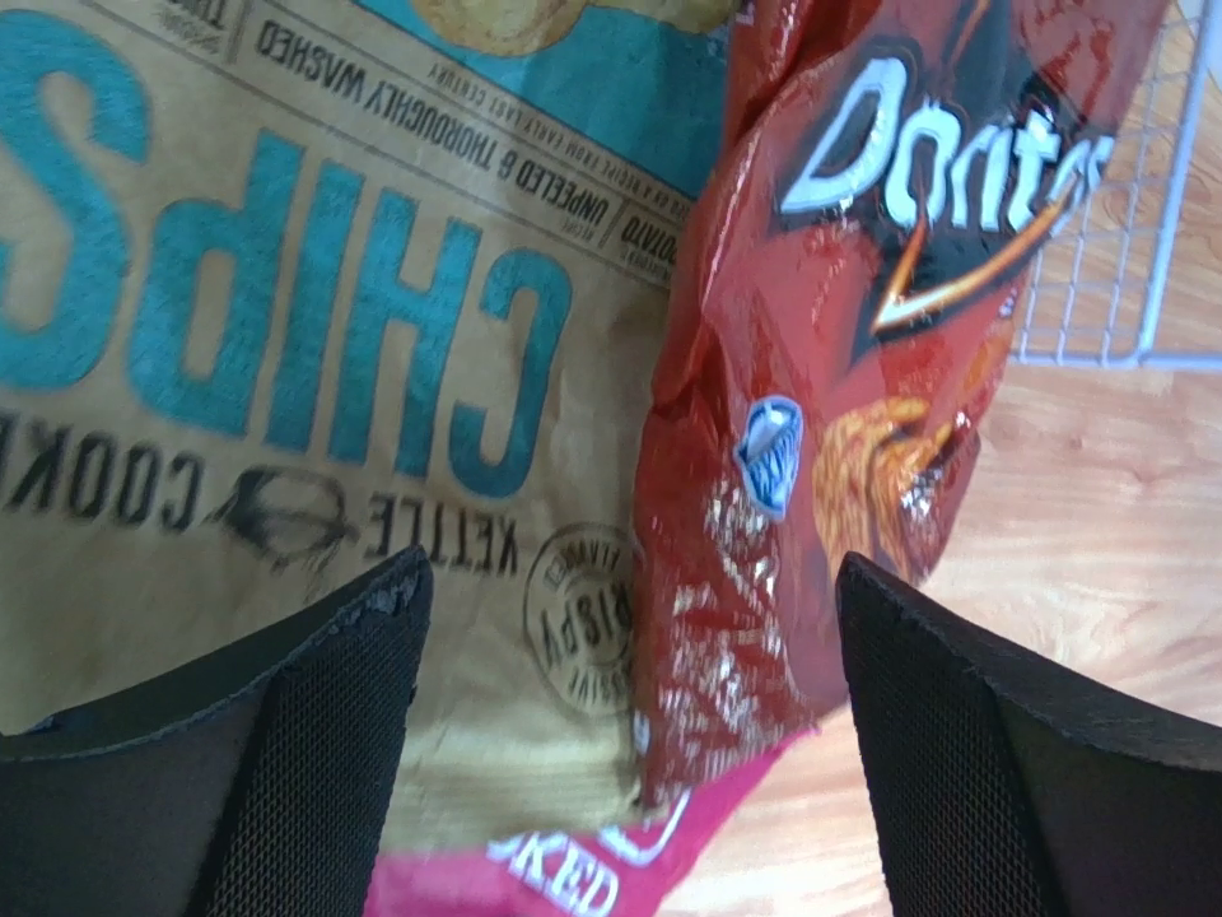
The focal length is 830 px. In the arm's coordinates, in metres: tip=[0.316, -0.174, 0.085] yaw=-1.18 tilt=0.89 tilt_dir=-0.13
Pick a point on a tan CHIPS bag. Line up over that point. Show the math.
Tan CHIPS bag: pixel (192, 382)
Spot straight below the gripper: (553, 537)
Error right in the image ≈ -0.067 m
Error up in the image ≈ 0.034 m
Image right, in the arm's axes = (cos(yaw), sin(yaw)) = (cos(-1.18), sin(-1.18)) = (0.381, -0.925)
Image up, in the arm's axes = (-sin(yaw), cos(yaw)) = (0.925, 0.381)
Move = error right · image right + error up · image up = -0.067 · (0.381, -0.925) + 0.034 · (0.925, 0.381) = (0.006, 0.075) m
Goal = tip + move = (0.316, -0.174) + (0.006, 0.075) = (0.322, -0.099) m
Length of the move = √(0.006² + 0.075²) = 0.075 m
Lined up to begin with (within 0.02 m)? 0.075 ≥ 0.02, so no
